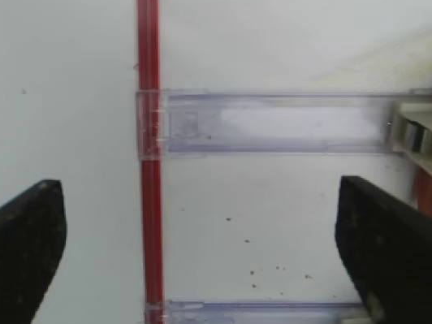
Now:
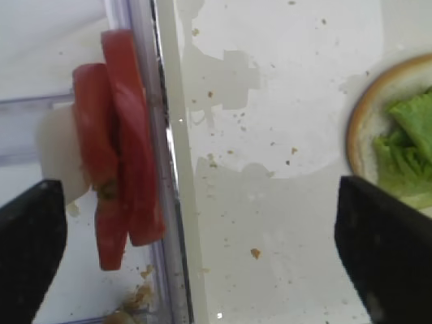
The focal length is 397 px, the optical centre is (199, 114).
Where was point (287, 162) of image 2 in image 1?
out of view
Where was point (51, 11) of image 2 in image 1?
[418, 11]
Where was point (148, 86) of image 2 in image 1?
out of view
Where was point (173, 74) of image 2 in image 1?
out of view
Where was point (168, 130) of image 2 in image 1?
out of view
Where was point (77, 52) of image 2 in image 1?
[429, 53]
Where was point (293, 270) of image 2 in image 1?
out of view
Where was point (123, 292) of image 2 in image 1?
hidden
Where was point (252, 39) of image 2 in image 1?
out of view
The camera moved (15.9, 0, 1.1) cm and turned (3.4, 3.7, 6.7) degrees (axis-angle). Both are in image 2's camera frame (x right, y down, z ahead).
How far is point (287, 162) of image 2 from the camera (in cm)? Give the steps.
In image 1: out of view, so can't triangulate
Depth by eye: about 22.1 cm
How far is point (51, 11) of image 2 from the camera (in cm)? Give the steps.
In image 1: (418, 11)
Lens distortion: small
Corrected for the turn = (418, 11) rotated by (-3.4, -3.7, -6.7) degrees = (371, 16)
Disparity in x = 371 - 51 = 320 px
Pixels from centre = 371 - 199 = 172 px
Depth = (focal length * move right - pixels from centre * move ahead) / disparity = (397 * 15.9 - 172 * 1.1) / 320 = (6312.3 - 189.2) / 320 = 6123.1 / 320 = 19.1 cm
